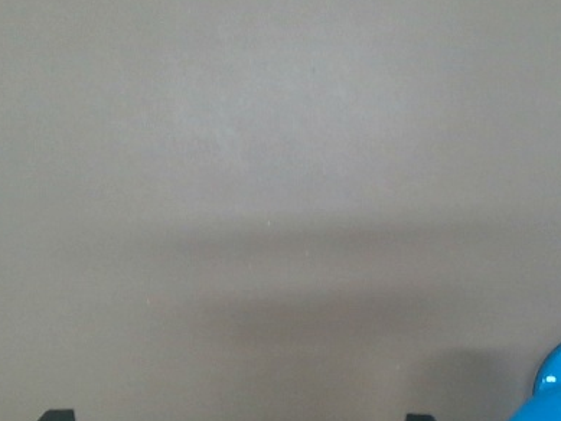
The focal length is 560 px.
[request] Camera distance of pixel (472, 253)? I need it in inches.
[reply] 22.4 inches
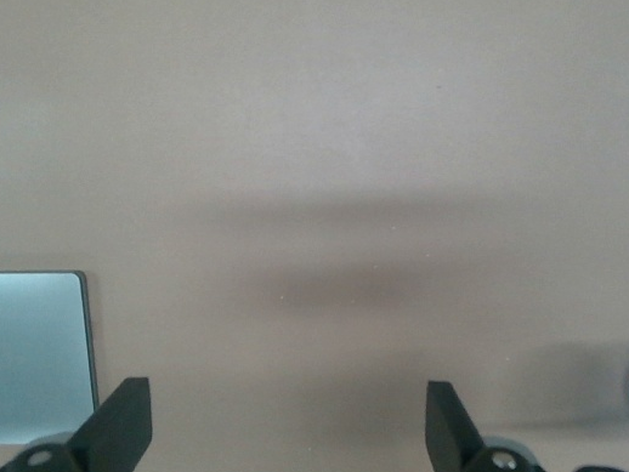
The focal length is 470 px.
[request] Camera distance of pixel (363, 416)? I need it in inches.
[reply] 22.1 inches
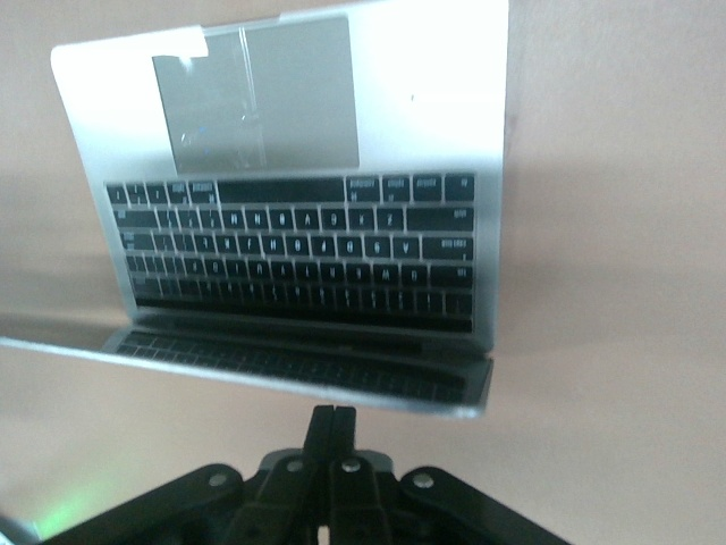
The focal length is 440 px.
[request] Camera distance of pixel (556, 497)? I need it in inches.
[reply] 12.8 inches
